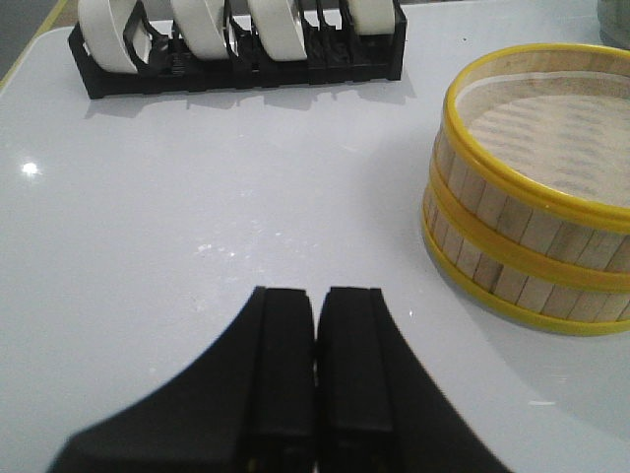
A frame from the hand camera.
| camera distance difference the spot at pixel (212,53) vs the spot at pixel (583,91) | 17.1 cm |
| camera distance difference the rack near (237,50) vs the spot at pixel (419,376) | 54.1 cm |
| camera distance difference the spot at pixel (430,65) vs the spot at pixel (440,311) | 27.3 cm |
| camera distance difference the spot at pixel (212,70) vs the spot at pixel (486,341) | 24.7 cm |
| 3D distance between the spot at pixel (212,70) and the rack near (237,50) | 4.3 cm |
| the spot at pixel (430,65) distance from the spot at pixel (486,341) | 41.9 cm |
